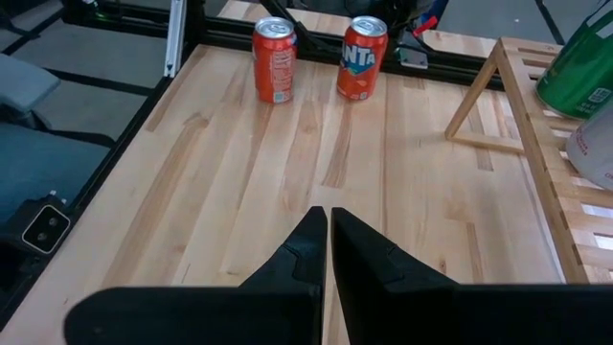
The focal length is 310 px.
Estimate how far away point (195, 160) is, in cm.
44.3
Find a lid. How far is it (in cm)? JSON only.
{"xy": [275, 28], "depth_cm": 43.8}
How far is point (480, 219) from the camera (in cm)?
41.3
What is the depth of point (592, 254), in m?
0.209
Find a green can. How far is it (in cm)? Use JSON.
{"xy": [576, 82], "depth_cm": 26.6}
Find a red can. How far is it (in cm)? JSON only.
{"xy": [365, 43], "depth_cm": 44.9}
